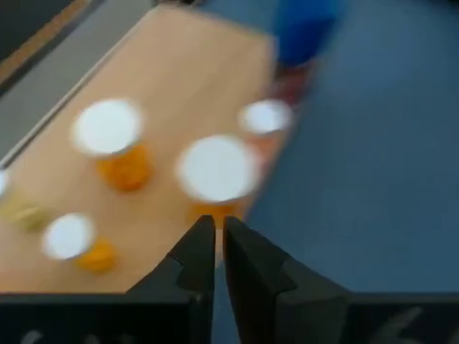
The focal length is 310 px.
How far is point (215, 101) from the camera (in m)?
0.291
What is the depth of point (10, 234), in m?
0.241
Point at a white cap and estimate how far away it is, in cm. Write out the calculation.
Position in the image: (217, 165)
Opposite edges: (178, 178), (255, 159)
Apparent span = √((255 - 178)² + (178 - 159)²) = 79 px
True span ≈ 4.8 cm
Distance = focal length × true span / apparent span = 310 × 4.8 / 79 = 18.8 cm
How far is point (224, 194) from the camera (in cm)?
17.9
